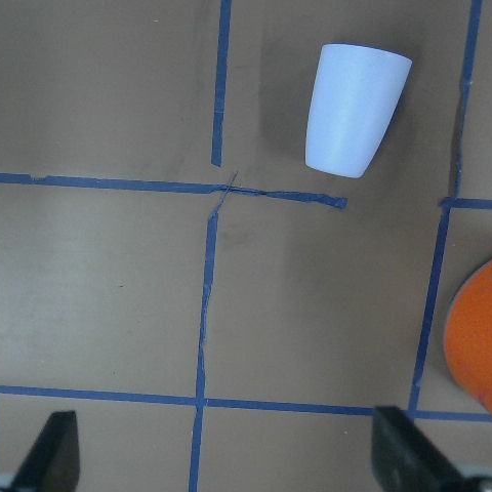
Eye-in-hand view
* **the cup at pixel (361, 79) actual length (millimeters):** 107
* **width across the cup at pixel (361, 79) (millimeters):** 69
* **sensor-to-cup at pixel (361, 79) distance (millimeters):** 398
